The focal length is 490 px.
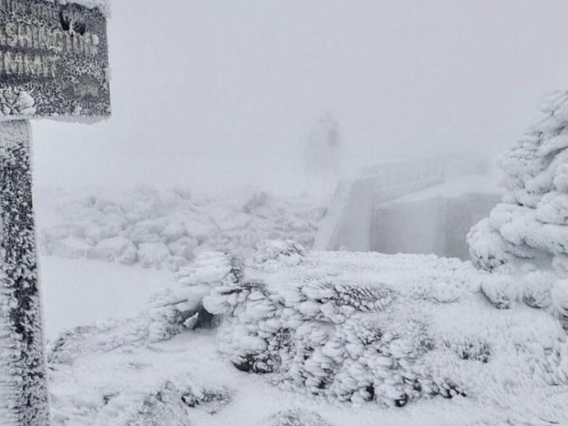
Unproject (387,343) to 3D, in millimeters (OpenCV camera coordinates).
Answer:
(1133, 1436, 5353)

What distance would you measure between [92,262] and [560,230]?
32.4ft

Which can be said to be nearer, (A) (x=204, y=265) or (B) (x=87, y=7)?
(B) (x=87, y=7)

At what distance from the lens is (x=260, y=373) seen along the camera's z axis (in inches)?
211

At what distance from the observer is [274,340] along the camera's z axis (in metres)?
5.54

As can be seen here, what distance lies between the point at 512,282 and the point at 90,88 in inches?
200

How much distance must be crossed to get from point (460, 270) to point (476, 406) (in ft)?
10.2

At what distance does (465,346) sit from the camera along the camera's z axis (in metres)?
5.31

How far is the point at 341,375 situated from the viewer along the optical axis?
5044mm

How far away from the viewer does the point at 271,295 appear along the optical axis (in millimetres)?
6104

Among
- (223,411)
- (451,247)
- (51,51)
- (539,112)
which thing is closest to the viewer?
(51,51)

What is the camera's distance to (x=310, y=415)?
4.49 meters

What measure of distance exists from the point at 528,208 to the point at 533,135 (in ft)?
3.68

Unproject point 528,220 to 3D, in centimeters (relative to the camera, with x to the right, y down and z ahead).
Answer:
(299, 10, 593)

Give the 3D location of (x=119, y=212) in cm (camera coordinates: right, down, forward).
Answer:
(-428, 1, 1303)

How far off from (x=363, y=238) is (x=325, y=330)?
35.5 feet

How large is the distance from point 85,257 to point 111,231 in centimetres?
89

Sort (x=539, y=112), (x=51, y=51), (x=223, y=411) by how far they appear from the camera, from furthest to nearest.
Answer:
(x=539, y=112)
(x=223, y=411)
(x=51, y=51)

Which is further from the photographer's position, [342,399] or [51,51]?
[342,399]

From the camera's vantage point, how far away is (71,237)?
12.2 metres

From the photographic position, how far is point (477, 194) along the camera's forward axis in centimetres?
1685

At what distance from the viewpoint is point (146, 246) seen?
11.7m

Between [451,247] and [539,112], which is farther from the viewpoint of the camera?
[451,247]
